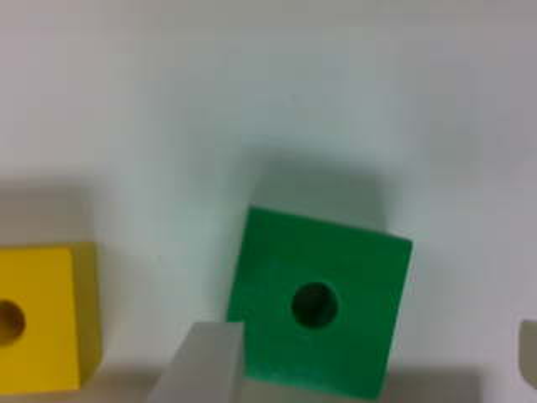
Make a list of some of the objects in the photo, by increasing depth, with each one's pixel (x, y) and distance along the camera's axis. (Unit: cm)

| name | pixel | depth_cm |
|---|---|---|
| yellow cube | [49, 296] | 17.7 |
| green cube | [318, 303] | 20.9 |

